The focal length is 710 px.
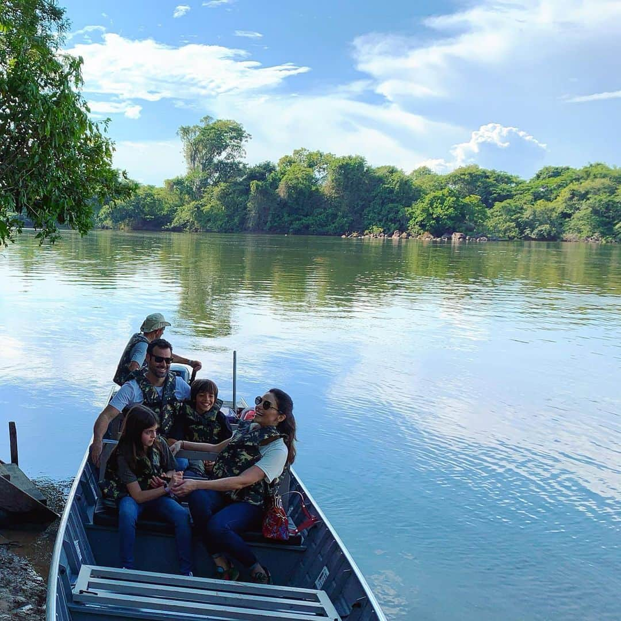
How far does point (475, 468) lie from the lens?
27.7ft

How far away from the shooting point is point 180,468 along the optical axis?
517 cm

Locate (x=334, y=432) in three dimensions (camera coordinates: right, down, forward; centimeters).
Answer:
(33, 164, 959)

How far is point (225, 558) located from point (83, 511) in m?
1.14

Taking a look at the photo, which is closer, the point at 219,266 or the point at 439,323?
the point at 439,323

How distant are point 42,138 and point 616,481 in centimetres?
712

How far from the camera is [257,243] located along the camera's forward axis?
198ft

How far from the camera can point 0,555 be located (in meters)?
5.33

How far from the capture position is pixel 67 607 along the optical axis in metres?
3.65

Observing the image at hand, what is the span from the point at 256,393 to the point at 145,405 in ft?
18.1

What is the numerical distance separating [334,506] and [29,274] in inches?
933

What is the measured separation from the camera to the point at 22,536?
5.71 m

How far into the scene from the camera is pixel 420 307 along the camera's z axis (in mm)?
21125

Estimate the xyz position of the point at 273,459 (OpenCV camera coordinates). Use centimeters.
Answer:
(-22, 91, 437)

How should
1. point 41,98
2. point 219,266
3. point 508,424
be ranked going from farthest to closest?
point 219,266 > point 508,424 > point 41,98

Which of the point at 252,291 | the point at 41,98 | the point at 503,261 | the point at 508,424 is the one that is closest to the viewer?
the point at 41,98

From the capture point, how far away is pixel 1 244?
7.14 meters

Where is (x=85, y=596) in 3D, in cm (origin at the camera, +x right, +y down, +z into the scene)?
(-117, 149, 372)

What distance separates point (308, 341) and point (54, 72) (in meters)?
9.47

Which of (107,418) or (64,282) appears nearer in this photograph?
(107,418)

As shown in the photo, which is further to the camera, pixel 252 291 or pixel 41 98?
pixel 252 291

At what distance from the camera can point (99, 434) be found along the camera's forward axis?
5355 millimetres

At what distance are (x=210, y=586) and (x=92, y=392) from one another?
24.0 feet
